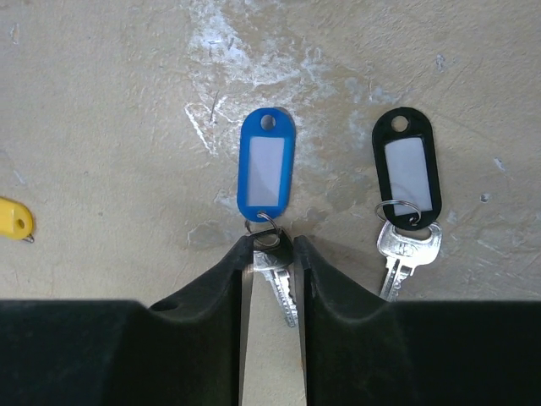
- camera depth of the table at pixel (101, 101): 6 in
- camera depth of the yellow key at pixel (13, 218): 7 in
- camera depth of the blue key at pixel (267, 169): 6 in
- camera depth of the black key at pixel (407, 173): 5 in
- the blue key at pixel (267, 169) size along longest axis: 2 in
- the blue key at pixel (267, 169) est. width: 1 in
